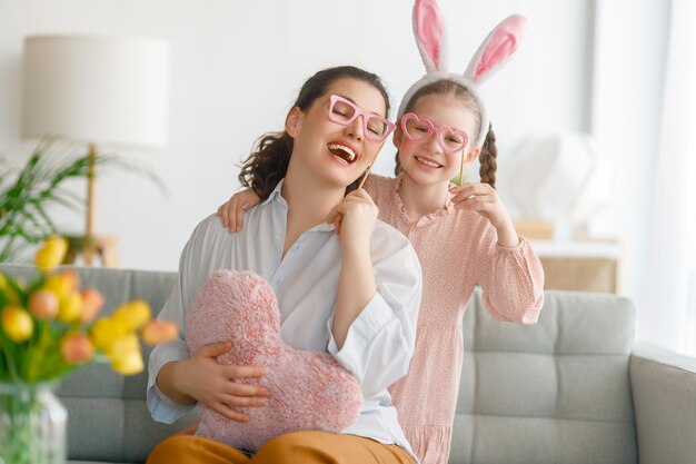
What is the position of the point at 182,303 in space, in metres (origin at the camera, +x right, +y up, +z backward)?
(-0.29, -0.13, -1.84)

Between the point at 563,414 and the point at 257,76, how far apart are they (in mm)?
2296

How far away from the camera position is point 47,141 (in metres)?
3.89

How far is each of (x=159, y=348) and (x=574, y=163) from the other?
7.88 ft

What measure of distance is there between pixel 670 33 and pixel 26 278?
2.92 m

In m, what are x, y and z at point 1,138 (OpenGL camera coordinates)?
(-1.36, 0.37, -4.06)

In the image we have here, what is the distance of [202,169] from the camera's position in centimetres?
417

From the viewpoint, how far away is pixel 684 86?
13.5ft

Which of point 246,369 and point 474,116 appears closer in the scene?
point 246,369

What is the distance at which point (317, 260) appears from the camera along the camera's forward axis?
1766mm

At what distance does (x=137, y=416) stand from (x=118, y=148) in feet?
6.81

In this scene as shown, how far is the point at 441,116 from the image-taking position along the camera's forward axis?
6.38 ft

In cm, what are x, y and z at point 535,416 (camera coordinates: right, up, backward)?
(41, -41, -228)

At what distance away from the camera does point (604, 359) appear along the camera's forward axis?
2297 millimetres

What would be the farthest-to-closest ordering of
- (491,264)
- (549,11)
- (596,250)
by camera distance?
(549,11) → (596,250) → (491,264)

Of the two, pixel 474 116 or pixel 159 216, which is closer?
pixel 474 116

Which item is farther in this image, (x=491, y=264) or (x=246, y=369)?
(x=491, y=264)

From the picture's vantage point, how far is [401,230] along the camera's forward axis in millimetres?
2023

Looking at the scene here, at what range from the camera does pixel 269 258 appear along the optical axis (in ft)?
5.92

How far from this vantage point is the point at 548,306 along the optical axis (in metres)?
2.33

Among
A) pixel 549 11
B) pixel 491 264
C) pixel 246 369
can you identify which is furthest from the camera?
pixel 549 11

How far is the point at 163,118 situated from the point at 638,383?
7.19 feet

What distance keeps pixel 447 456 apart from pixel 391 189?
0.53m
